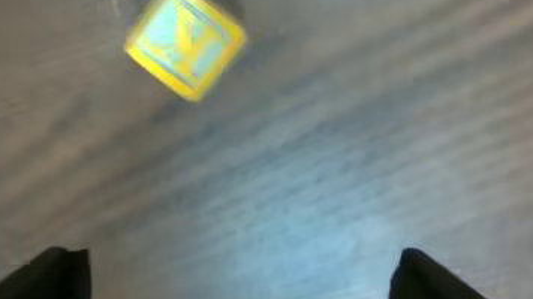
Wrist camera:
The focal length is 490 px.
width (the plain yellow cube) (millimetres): 32
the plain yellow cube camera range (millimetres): 157
